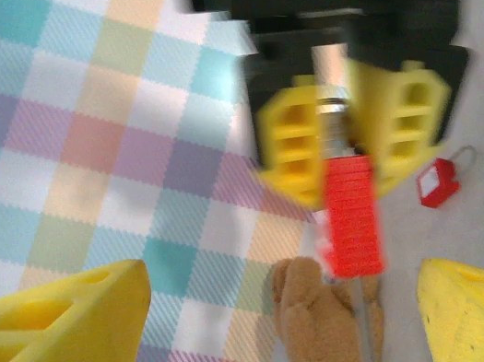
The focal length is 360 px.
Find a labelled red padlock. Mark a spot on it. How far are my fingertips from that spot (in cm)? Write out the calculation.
Where the fingertips would meet: at (282, 279), depth: about 9.3 cm
Labelled red padlock: at (437, 182), depth: about 39.2 cm
Ahead = object depth - fingertip depth = 39.2 - 9.3 = 29.9 cm
Right of the fingertips: about 17.1 cm
Down from the fingertips: about 0.9 cm
Straight-line distance = sqrt(ahead^2 + right^2 + down^2) = sqrt(29.9^2 + 17.1^2 + 0.9^2) = 34.5 cm
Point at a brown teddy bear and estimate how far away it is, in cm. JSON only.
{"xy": [314, 316], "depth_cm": 45.0}
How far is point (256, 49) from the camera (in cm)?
10.4
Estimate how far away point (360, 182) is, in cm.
13.5
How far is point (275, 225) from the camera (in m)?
0.654
